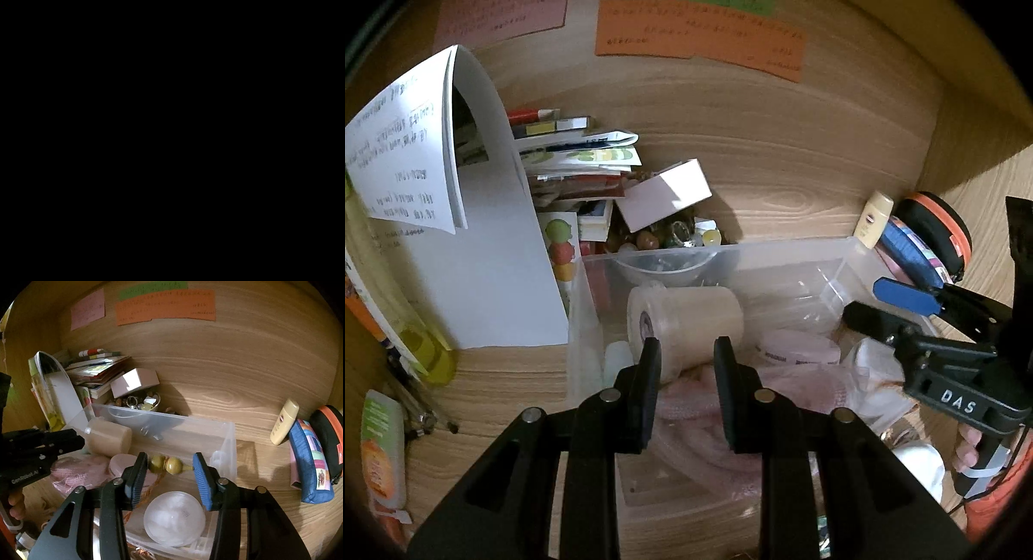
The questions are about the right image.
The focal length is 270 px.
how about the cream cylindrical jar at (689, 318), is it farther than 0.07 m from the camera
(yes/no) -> Yes
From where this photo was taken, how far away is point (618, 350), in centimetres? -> The camera is 20.0 cm from point (618, 350).
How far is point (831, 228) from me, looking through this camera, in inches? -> Depth: 14.2 in.
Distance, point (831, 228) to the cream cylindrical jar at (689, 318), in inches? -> Roughly 12.4 in.
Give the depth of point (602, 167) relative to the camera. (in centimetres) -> Approximately 13.8 cm.
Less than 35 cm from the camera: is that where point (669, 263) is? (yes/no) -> Yes
